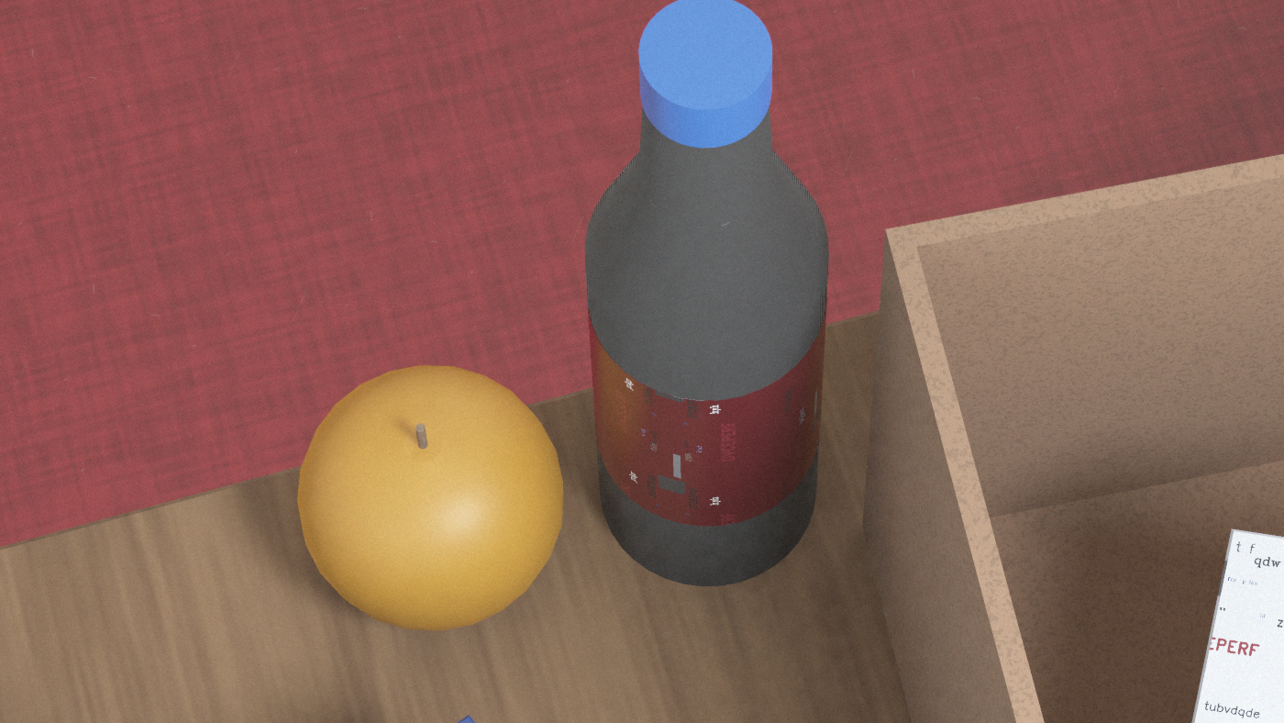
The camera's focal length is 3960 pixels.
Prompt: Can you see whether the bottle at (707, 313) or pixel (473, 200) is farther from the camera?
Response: Pixel (473, 200).

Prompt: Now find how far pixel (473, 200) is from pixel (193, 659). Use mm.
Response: 1060 millimetres.

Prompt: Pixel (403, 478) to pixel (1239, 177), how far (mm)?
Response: 233 millimetres.

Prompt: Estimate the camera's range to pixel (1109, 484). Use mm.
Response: 1082 millimetres.

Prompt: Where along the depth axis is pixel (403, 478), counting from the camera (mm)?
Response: 1026 millimetres.

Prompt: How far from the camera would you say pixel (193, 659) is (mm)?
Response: 1074 millimetres.

